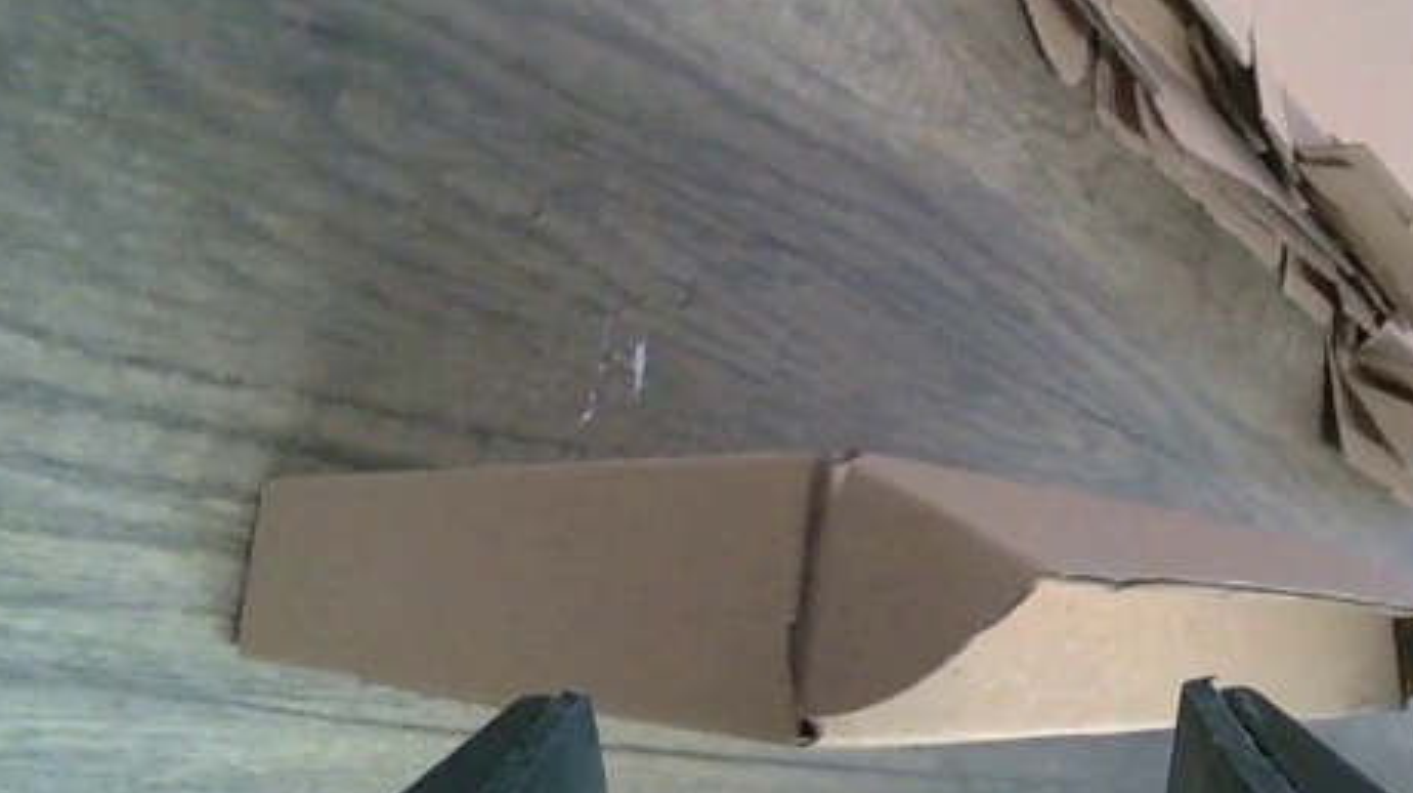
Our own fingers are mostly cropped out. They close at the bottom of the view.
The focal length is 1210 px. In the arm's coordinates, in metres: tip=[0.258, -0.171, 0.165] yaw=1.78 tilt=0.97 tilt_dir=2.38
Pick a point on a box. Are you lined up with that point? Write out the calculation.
Box: at (864, 600)
Going straight down, the gripper lands at: (152, 575)
Offset right in the picture: about 0.018 m
Offset up in the picture: about 0.008 m, after correcting for the viewing angle (in raw pixels, the point is below the landing spot)
Picture right, in the arm's axes = (cos(yaw), sin(yaw)) = (cos(1.78), sin(1.78)) = (-0.208, 0.978)
Picture up, in the arm's axes = (-sin(yaw), cos(yaw)) = (-0.978, -0.208)
Move = offset right * picture right + offset up * picture up = 0.018 * (-0.208, 0.978) + 0.008 * (-0.978, -0.208) = (-0.012, 0.016) m
Target = tip + move = (0.258, -0.171) + (-0.012, 0.016) = (0.246, -0.155) m
Distance to move = sqrt((-0.012)^2 + 0.016^2) = 0.02000 m
Lined up (within 0.02 m)? 0.02000 >= 0.02, so no
